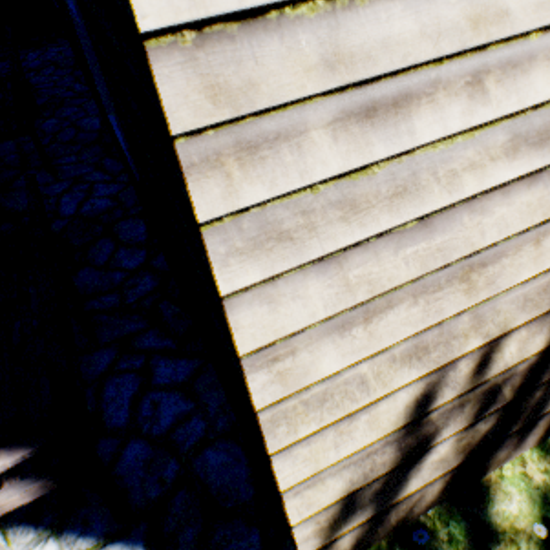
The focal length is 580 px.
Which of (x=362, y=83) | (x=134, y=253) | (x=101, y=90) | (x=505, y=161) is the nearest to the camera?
(x=362, y=83)

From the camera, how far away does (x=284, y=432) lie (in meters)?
1.98

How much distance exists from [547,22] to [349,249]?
834 millimetres

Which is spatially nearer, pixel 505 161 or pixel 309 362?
pixel 505 161

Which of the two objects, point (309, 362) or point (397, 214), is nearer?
point (397, 214)

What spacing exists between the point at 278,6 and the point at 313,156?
1.21 feet

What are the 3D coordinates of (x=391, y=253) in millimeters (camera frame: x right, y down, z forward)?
(357, -69, 1720)

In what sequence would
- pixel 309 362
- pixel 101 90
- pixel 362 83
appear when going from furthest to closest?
pixel 101 90
pixel 309 362
pixel 362 83

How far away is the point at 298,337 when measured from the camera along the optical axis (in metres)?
1.76

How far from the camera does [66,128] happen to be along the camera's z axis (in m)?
6.86

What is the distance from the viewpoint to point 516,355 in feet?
7.58

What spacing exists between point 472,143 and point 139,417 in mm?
2560

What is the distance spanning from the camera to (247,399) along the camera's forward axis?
2066mm

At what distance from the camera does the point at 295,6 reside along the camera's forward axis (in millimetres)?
1206

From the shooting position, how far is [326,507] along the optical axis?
2.33 meters

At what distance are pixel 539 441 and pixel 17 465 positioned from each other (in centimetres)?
240

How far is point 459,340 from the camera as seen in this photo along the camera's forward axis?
2.10m

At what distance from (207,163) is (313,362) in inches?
30.7

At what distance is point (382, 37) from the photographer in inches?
51.8

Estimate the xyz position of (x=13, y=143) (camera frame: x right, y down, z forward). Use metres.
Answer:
(-2.78, -1.47, 6.76)

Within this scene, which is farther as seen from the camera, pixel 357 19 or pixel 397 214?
pixel 397 214

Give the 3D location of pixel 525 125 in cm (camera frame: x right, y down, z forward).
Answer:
(76, -45, 164)

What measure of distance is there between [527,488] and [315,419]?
1.34 metres
